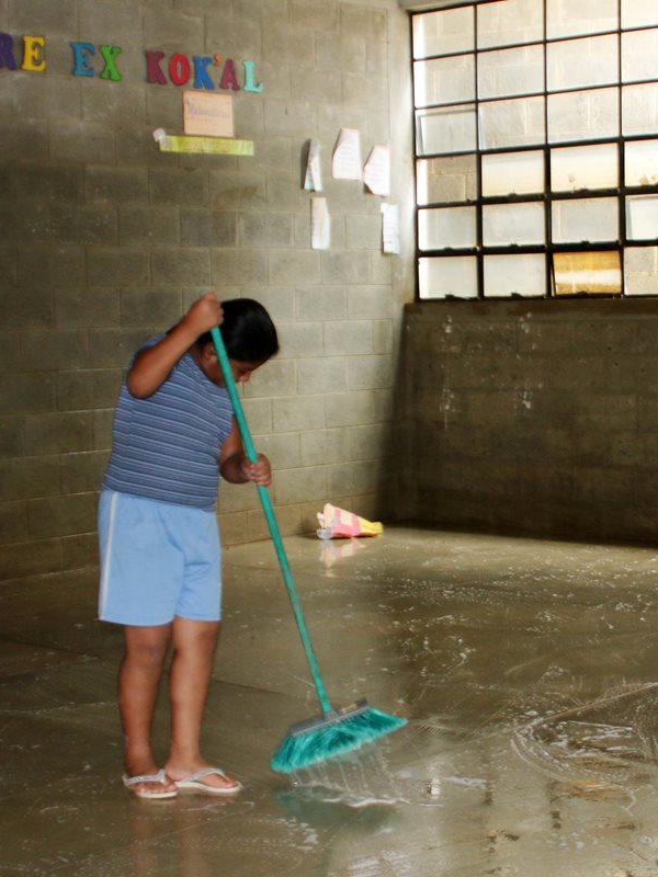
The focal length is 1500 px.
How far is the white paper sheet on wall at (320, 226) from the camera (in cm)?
882.8
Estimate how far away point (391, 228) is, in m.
9.273
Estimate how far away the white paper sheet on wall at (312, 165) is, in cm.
874.2
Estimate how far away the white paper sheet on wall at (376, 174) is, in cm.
917.2
